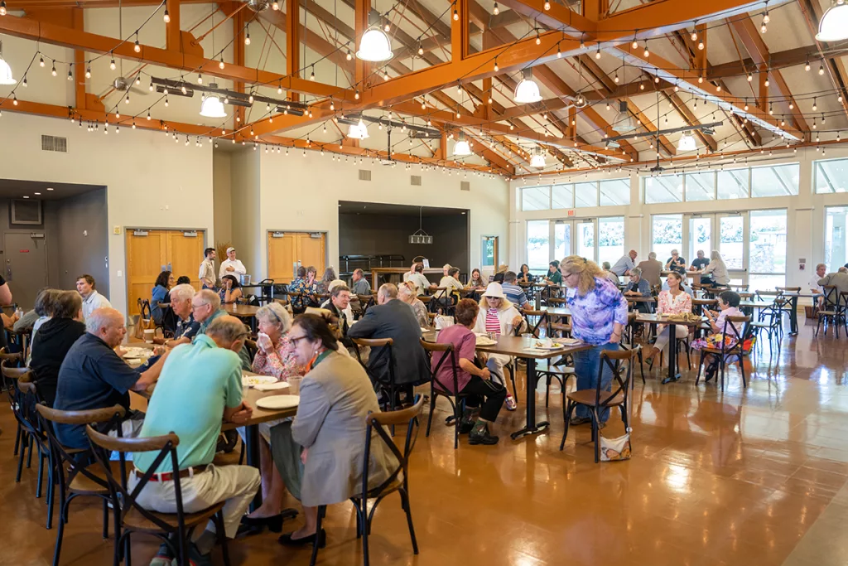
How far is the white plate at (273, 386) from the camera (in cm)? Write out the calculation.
Edge pixels: (251, 387), (289, 385)
Physical size ~ 21.2 cm
Apparent size = sqrt((289 - 251)**2 + (387 - 385)**2) = 38 px
Focal length ~ 600 px
Distance = focal length * physical size / apparent size = 600 * 21.2 / 38 = 334.7 cm
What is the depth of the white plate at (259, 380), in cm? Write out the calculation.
Edge pixels: (242, 379), (277, 381)
Physical size ~ 20.2 cm
Apparent size = sqrt((277 - 242)**2 + (381 - 379)**2) = 35 px
Distance = focal length * physical size / apparent size = 600 * 20.2 / 35 = 346.3 cm
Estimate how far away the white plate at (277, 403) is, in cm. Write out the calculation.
Edge pixels: (255, 403), (299, 400)
Physical size ~ 21.8 cm
Apparent size = sqrt((299 - 255)**2 + (403 - 400)**2) = 44 px
Distance = focal length * physical size / apparent size = 600 * 21.8 / 44 = 297.3 cm
